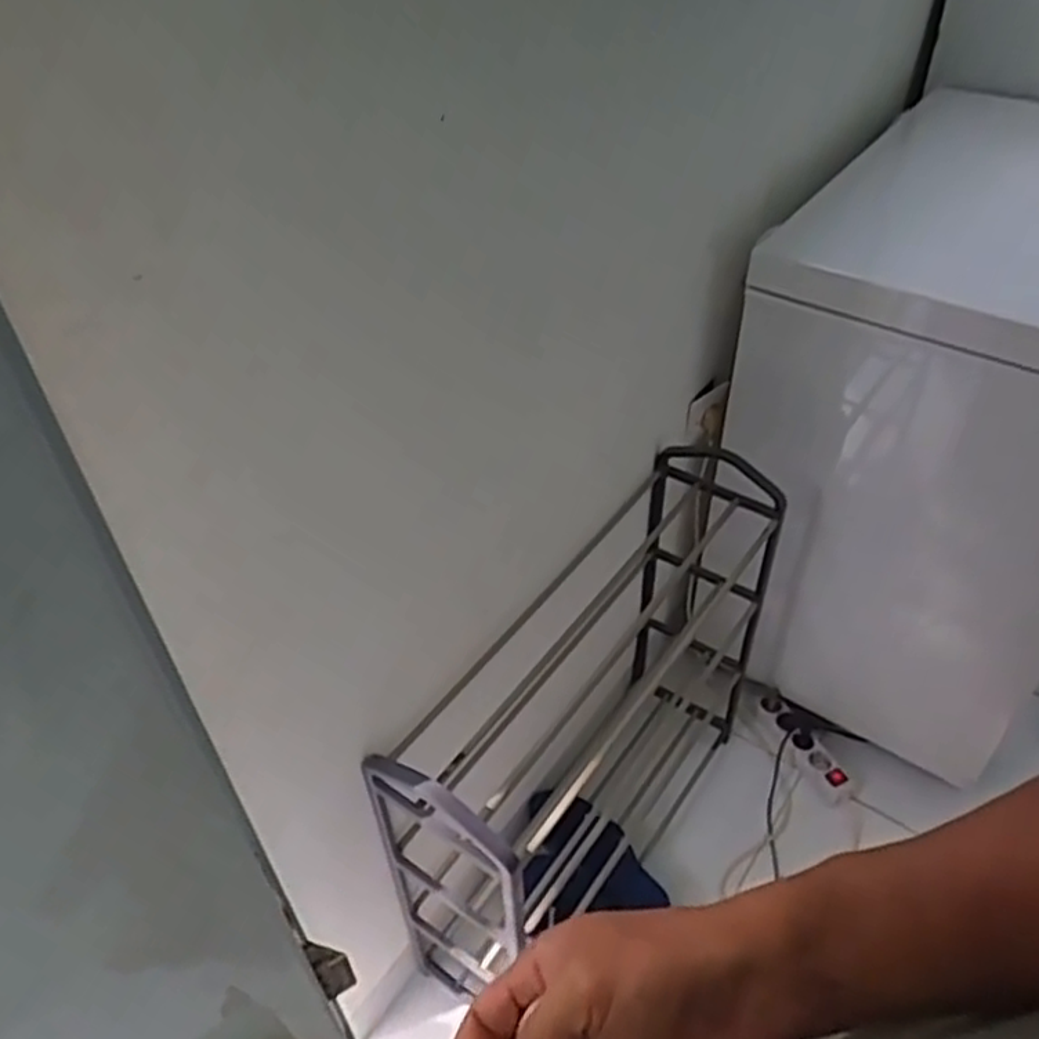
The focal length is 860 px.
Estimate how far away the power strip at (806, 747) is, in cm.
151.5
